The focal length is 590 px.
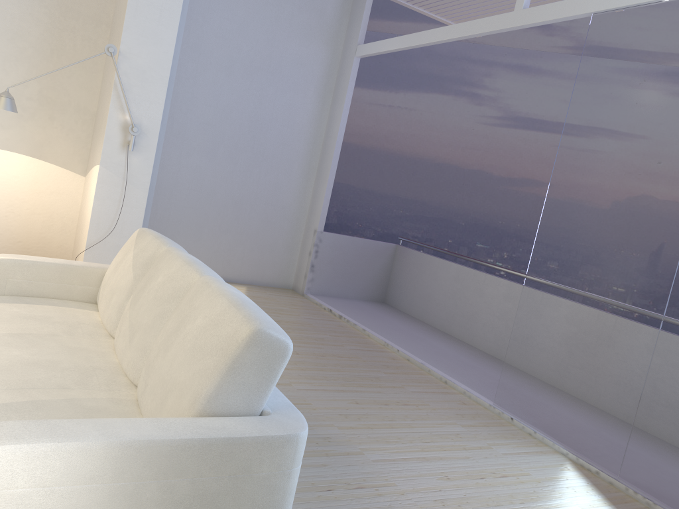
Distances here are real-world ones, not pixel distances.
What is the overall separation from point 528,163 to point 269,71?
15.1 ft

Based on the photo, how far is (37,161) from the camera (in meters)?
4.46

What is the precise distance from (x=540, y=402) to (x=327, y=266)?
3467mm

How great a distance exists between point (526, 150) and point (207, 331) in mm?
8184

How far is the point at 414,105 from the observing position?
9.70 m

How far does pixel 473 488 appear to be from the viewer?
2.85m

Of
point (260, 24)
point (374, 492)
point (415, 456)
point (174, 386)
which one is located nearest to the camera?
point (174, 386)

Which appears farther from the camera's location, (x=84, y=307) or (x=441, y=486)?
(x=84, y=307)

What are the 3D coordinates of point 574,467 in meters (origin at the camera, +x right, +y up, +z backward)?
(1.36, -1.23, -3.40)

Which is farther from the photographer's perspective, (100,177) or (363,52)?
(363,52)

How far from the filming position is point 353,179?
1009 cm

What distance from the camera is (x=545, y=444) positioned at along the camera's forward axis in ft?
12.0

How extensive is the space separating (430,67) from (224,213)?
4903 millimetres

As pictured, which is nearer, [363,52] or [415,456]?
[415,456]

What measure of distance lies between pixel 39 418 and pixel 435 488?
5.85 feet

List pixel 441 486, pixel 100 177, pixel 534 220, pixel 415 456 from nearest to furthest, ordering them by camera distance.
pixel 441 486
pixel 415 456
pixel 100 177
pixel 534 220

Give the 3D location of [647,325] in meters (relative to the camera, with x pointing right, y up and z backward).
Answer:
(1.70, -0.39, -3.25)

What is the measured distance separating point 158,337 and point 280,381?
1720 millimetres

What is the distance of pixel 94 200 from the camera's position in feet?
13.3

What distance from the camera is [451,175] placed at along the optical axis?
31.2 feet

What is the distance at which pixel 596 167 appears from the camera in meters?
3.66

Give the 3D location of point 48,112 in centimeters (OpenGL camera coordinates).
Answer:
(-219, 107, -443)

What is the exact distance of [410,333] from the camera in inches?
232
